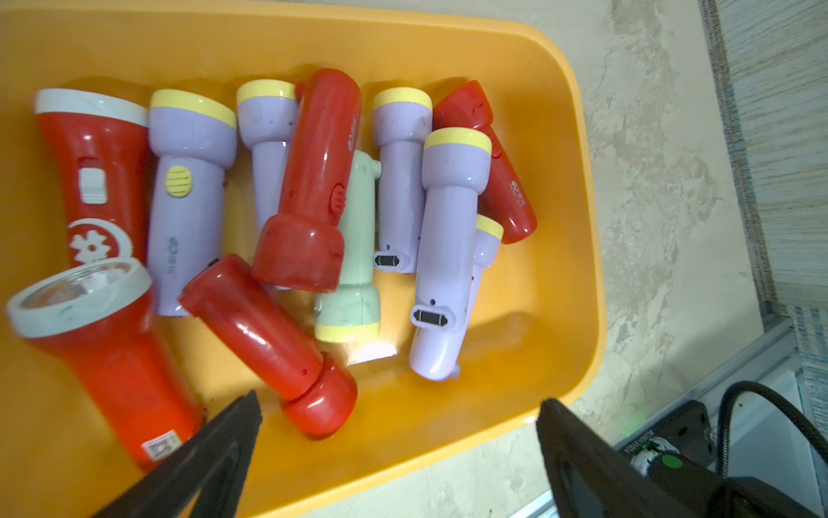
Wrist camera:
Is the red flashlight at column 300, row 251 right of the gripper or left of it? left
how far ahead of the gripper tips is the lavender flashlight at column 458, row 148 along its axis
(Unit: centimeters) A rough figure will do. 14
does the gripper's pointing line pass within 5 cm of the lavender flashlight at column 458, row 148 no
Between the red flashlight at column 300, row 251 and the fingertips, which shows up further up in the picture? the red flashlight at column 300, row 251
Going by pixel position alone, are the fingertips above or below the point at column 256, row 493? above
